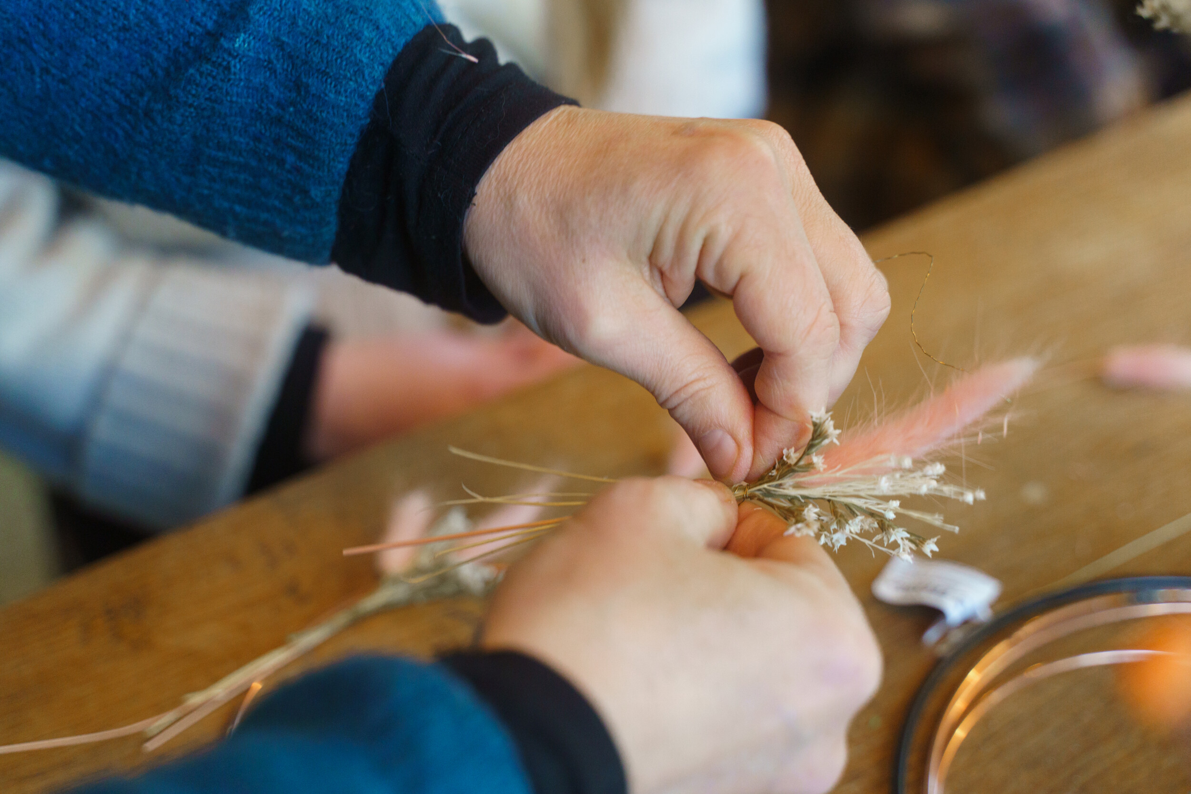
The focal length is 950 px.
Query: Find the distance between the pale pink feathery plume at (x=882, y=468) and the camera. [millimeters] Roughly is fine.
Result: 242
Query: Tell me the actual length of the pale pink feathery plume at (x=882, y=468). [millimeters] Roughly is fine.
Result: 90
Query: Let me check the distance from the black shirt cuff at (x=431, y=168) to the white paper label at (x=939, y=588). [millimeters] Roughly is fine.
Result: 173
